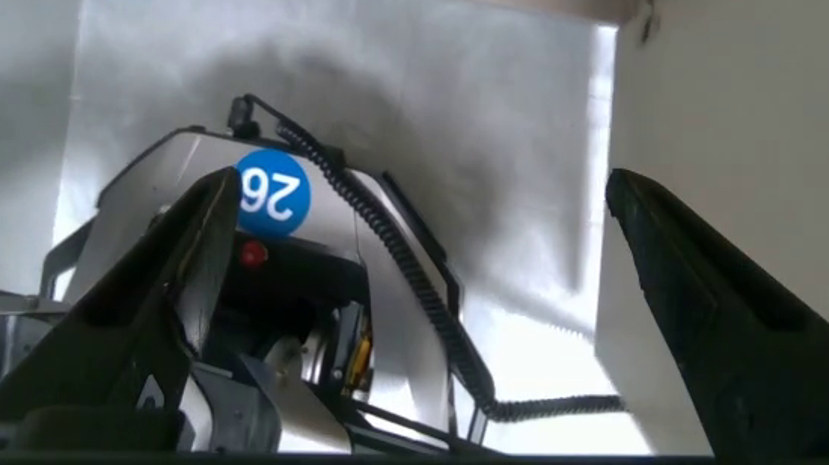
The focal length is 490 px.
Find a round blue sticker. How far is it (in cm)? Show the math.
Position in the image: (275, 206)
Opposite edges: (272, 149), (275, 236)
Apparent span = √((275 - 272)² + (236 - 149)²) = 87 px
Real span ≈ 9.7 cm
Depth = focal length · real span / apparent span = 490 · 9.7 / 87 = 54.6 cm
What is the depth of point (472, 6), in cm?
72.7
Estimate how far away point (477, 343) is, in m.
0.781
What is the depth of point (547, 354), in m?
0.768
